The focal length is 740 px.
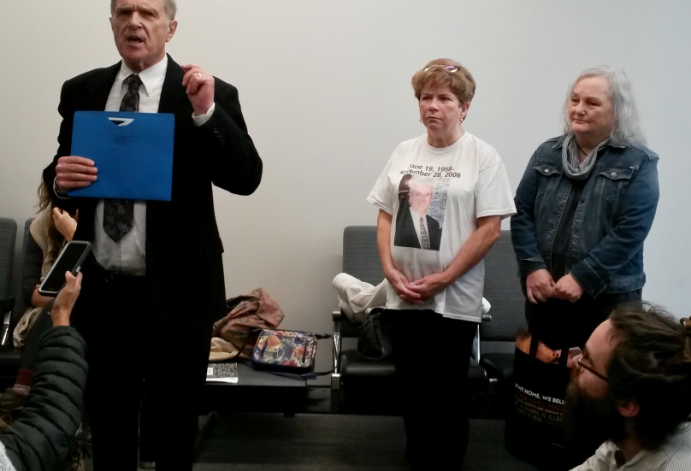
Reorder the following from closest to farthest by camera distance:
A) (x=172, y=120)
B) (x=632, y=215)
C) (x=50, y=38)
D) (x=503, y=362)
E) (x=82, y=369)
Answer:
(x=82, y=369)
(x=172, y=120)
(x=632, y=215)
(x=503, y=362)
(x=50, y=38)

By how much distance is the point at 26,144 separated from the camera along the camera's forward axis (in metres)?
3.83

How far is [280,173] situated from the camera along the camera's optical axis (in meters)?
3.86

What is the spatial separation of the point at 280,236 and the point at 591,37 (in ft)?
6.36

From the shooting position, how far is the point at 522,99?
3.83 metres

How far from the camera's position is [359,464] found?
328cm

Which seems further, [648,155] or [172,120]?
[648,155]

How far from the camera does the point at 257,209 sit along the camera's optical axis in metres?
3.87

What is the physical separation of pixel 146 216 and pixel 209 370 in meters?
1.40

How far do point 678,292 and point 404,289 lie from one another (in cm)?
200

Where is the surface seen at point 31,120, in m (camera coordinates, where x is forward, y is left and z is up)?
(3.82, 1.61, 0.59)

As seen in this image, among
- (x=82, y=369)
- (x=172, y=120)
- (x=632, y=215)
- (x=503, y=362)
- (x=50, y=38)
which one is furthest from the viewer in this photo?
(x=50, y=38)

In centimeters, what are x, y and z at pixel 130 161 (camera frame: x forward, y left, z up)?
(186, 54, 19)

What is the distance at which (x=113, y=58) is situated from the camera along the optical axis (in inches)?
150

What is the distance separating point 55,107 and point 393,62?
1768mm

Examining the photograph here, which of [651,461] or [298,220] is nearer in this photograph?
[651,461]

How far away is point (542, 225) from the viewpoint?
2.62 metres

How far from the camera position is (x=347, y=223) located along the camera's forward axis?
3.87 m

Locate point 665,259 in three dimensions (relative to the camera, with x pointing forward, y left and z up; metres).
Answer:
(3.88, -1.71, -0.13)

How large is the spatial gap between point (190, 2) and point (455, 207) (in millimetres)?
1946

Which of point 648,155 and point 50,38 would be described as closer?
point 648,155

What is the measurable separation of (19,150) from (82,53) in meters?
0.60

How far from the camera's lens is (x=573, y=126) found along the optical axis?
254 cm
